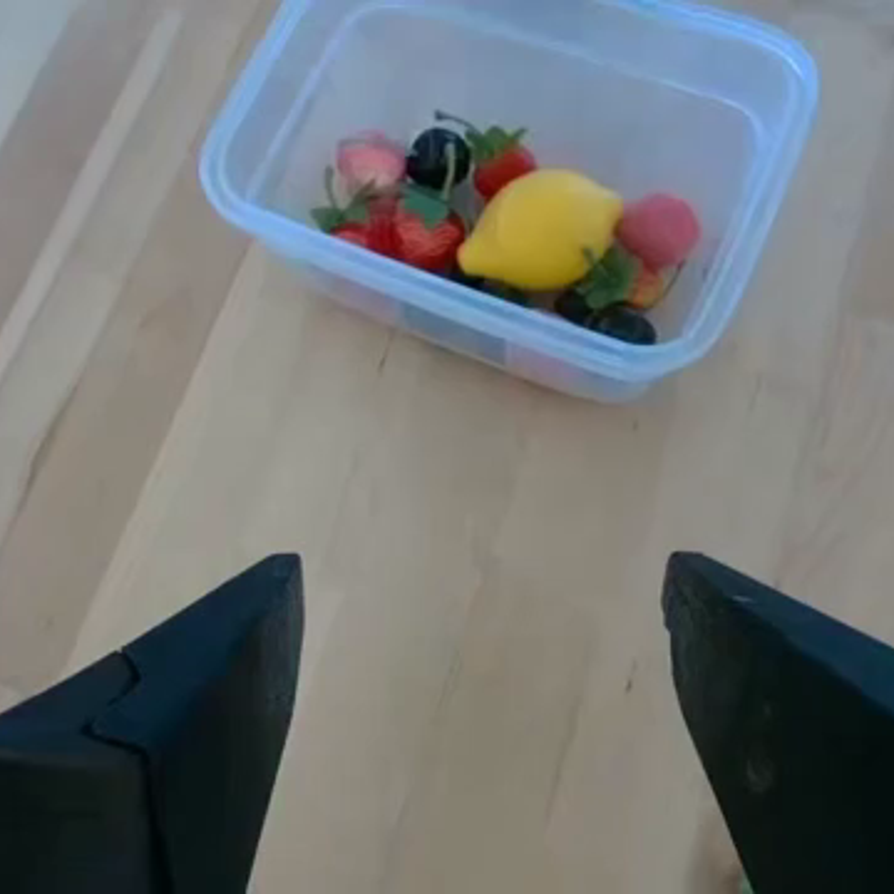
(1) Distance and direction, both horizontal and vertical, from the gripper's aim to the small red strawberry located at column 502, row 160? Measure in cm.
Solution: I'd say 3.4 centimetres to the right and 5.6 centimetres up.
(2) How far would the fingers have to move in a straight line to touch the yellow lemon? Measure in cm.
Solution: Roughly 21.7 centimetres.
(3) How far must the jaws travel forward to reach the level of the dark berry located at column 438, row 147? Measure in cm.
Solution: About 24.8 centimetres.
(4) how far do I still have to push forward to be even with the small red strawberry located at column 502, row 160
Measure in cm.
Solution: Looks like 24.8 centimetres.
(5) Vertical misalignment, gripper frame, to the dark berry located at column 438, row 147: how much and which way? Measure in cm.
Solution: Move 6.1 centimetres up.
